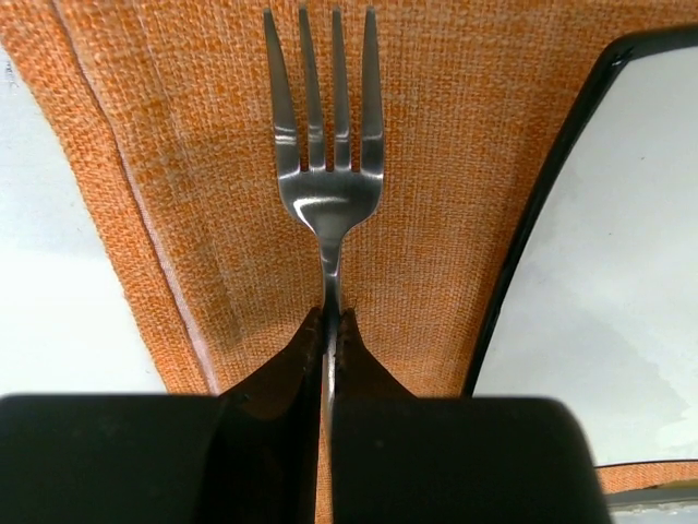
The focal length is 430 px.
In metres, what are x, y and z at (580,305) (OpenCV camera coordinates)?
(0.076, 0.013, 0.140)

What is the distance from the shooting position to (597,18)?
0.312 feet

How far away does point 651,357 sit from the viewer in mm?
165

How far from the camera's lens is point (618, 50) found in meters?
0.080

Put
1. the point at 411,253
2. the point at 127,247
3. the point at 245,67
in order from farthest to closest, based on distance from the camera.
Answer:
the point at 411,253
the point at 127,247
the point at 245,67

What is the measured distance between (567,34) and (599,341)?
0.107 meters

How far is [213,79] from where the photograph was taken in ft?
0.305

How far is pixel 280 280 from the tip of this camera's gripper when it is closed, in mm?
25

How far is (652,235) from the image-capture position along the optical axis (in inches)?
4.76

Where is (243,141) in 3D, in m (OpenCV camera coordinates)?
(-0.026, -0.030, 0.104)

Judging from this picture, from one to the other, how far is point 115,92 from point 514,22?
88mm

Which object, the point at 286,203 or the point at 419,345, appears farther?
the point at 419,345

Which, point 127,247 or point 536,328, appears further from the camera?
point 536,328

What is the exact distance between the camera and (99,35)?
82 mm

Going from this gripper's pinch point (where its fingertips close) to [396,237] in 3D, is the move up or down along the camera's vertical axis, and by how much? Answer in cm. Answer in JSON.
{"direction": "up", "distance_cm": 2.5}

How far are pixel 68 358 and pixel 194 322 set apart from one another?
0.242ft

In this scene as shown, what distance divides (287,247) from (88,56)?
6.5 centimetres

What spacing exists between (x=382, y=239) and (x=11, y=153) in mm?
103

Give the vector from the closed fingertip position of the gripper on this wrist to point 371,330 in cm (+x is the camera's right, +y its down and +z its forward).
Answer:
(1.4, 0.7, 0.8)

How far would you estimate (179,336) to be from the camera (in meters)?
0.135

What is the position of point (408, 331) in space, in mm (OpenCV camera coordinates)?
(22, 24, 159)

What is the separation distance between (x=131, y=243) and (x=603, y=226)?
12.8 cm

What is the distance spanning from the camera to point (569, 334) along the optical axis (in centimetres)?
15.0

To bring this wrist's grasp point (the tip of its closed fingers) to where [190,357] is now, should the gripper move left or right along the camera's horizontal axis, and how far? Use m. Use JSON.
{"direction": "left", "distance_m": 0.046}

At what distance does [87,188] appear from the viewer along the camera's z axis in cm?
10.4

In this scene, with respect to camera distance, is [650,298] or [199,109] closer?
[199,109]

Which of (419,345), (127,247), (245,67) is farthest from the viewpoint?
(419,345)
